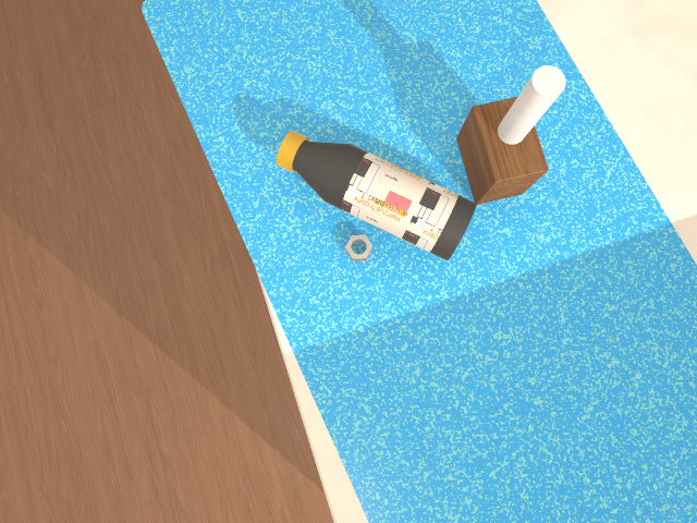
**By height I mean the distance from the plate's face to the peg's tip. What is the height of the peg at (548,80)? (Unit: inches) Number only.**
2.7

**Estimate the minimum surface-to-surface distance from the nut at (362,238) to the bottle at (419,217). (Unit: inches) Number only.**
0.4

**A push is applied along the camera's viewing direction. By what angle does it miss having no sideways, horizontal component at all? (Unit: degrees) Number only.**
10

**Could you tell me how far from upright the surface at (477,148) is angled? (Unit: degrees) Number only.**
0

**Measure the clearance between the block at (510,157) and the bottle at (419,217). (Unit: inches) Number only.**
0.4

